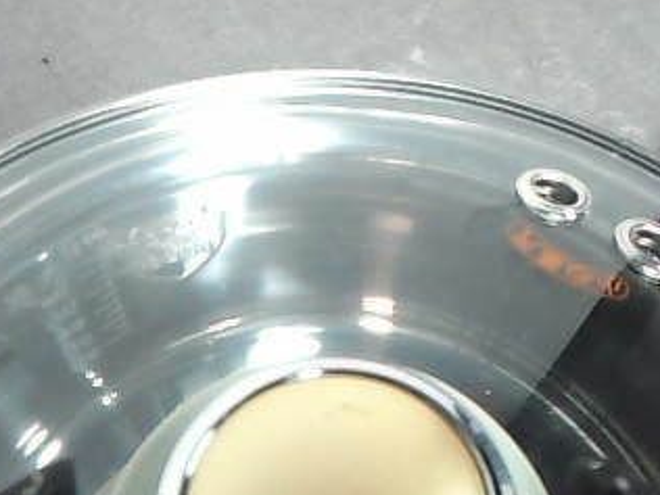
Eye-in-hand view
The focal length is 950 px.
lens-to-point (260, 86) distance: 22.4 cm
lens-to-point (481, 82) distance: 40.3 cm
lens-to-point (596, 84) distance: 40.3 cm
lens-to-point (544, 347) distance: 22.0 cm
lens-to-point (30, 460) distance: 22.0 cm
lens-to-point (180, 99) distance: 22.2 cm
estimated depth of point (619, 184): 21.3 cm
measured distance point (596, 84) to point (260, 86): 22.2 cm
